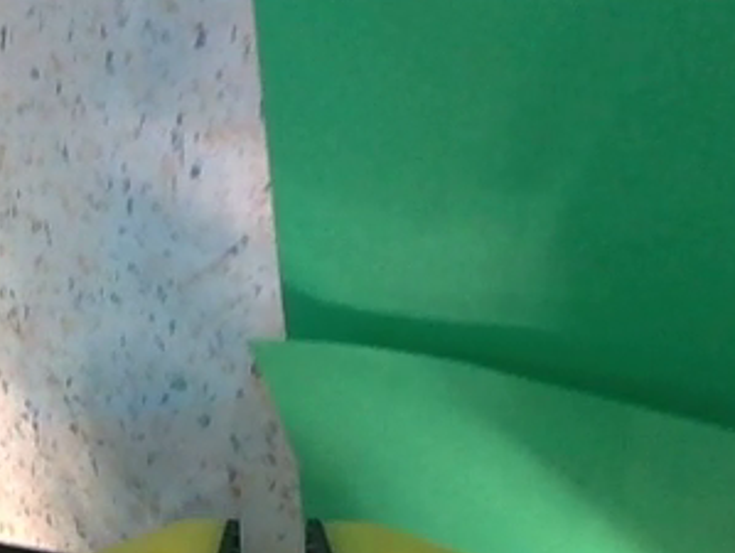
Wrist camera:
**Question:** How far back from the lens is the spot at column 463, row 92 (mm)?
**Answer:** approximately 116 mm

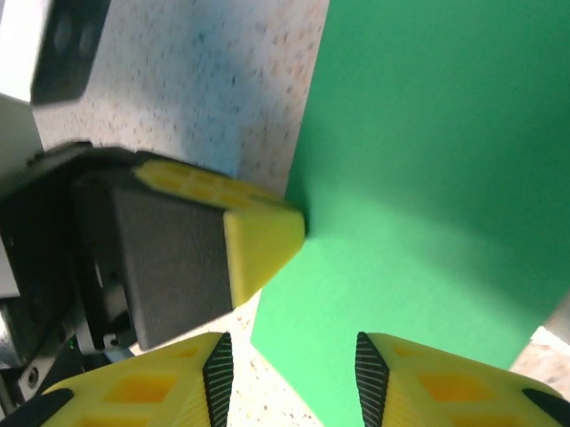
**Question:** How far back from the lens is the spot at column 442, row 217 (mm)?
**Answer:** approximately 109 mm

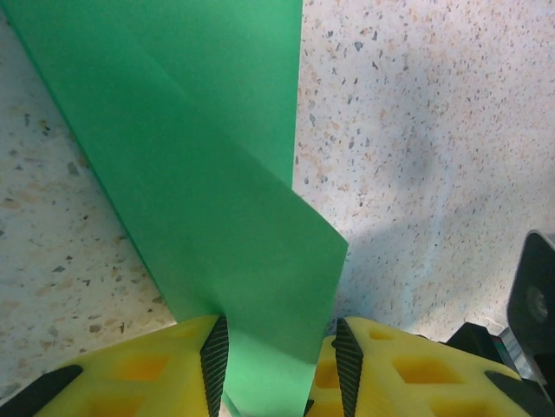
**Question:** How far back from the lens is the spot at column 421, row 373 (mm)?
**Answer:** approximately 70 mm

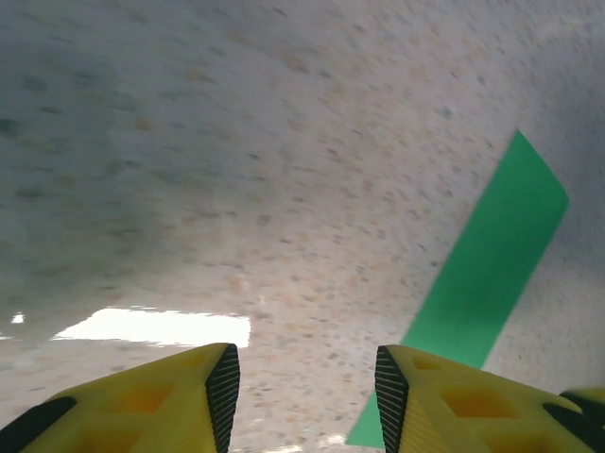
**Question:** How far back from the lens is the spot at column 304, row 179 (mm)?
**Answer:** approximately 132 mm

